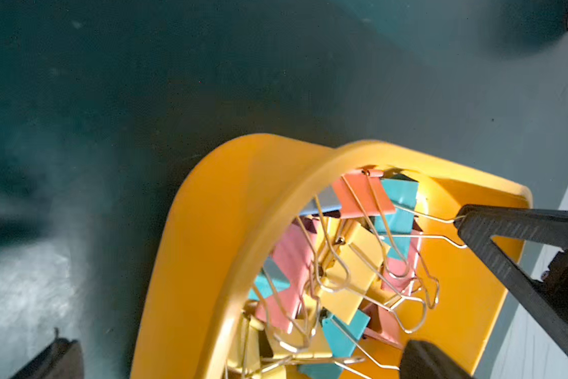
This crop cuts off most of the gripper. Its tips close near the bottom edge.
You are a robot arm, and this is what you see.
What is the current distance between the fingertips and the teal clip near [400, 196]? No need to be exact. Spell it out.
fourteen centimetres

